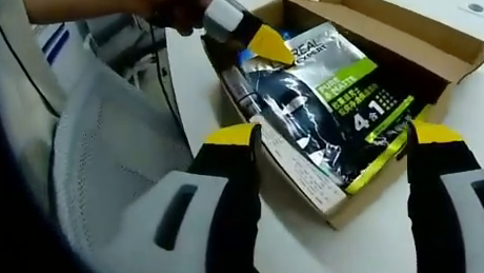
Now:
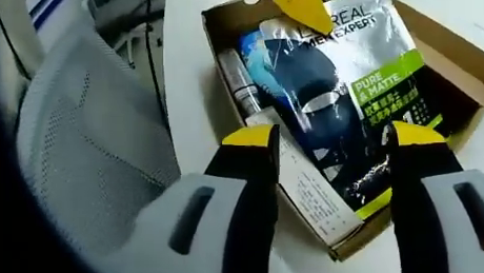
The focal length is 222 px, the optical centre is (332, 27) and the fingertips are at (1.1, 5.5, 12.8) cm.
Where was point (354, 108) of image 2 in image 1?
[322, 105]
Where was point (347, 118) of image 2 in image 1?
[318, 113]
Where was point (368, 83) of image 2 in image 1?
[329, 85]
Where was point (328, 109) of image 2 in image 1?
[301, 108]
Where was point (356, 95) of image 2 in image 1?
[321, 95]
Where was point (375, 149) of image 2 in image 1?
[351, 134]
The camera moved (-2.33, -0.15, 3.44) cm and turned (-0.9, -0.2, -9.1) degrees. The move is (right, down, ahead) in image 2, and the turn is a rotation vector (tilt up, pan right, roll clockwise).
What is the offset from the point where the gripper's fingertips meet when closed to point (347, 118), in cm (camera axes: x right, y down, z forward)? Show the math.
Match in image 1: (318, 113)
Lens distortion: too large to triangulate
Depth ≈ 14.1 cm
Right of the camera ≈ 1.0 cm
Down from the camera ≈ 6.1 cm
From the fingertips = (right, down, depth) - fingertips = (1.0, 6.1, 14.1) - (1.1, 5.5, 12.8) = (-0.1, 0.6, 1.3) cm
If I closed now, would that point be between the fingertips? maybe
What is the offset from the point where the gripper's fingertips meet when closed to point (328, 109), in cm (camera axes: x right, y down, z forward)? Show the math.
Match in image 1: (301, 108)
Lens distortion: too large to triangulate
Depth ≈ 14.0 cm
Right of the camera ≈ -0.3 cm
Down from the camera ≈ 5.4 cm
From the fingertips = (right, down, depth) - fingertips = (-0.3, 5.4, 14.0) - (1.1, 5.5, 12.8) = (-1.4, -0.1, 1.2) cm
If I closed now, would that point be between the fingertips? maybe
